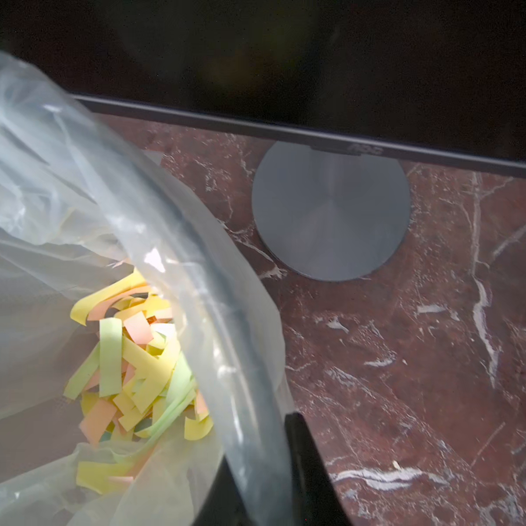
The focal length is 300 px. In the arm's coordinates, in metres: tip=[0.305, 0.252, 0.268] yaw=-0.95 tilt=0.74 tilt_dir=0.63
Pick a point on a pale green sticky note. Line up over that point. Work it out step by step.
Pale green sticky note: pixel (108, 324)
Spot straight below the gripper: (271, 426)
Error right in the image: about -0.128 m
Error up in the image: about 0.039 m
Image right, in the arm's axes = (cos(yaw), sin(yaw)) = (cos(-0.95), sin(-0.95)) = (0.582, -0.813)
Image up, in the arm's axes = (-sin(yaw), cos(yaw)) = (0.813, 0.582)
Move = error right * image right + error up * image up = -0.128 * (0.582, -0.813) + 0.039 * (0.813, 0.582) = (-0.043, 0.127) m
Target = tip + move = (0.305, 0.252) + (-0.043, 0.127) = (0.262, 0.379) m
Length of the move = sqrt((-0.043)^2 + 0.127^2) = 0.134 m
Lined up before the move (within 0.02 m)? 0.134 >= 0.02, so no
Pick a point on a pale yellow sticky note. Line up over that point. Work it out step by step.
Pale yellow sticky note: pixel (123, 286)
Spot straight below the gripper: (271, 426)
Error right in the image: about -0.119 m
Error up in the image: about 0.067 m
Image right, in the arm's axes = (cos(yaw), sin(yaw)) = (cos(-0.95), sin(-0.95)) = (0.582, -0.813)
Image up, in the arm's axes = (-sin(yaw), cos(yaw)) = (0.813, 0.582)
Move = error right * image right + error up * image up = -0.119 * (0.582, -0.813) + 0.067 * (0.813, 0.582) = (-0.015, 0.136) m
Target = tip + move = (0.305, 0.252) + (-0.015, 0.136) = (0.290, 0.388) m
Length of the move = sqrt((-0.015)^2 + 0.136^2) = 0.137 m
Lined up before the move (within 0.02 m)? 0.137 >= 0.02, so no
